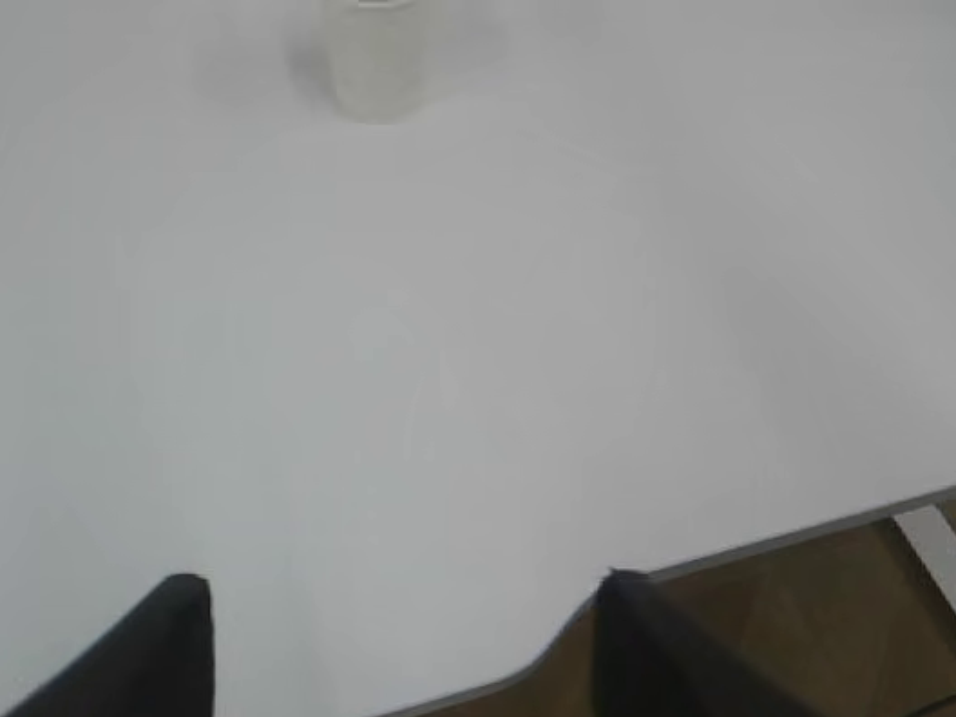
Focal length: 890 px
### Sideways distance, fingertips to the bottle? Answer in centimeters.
1.2 cm to the left

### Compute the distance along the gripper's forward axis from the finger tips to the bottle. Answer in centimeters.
approx. 39.5 cm

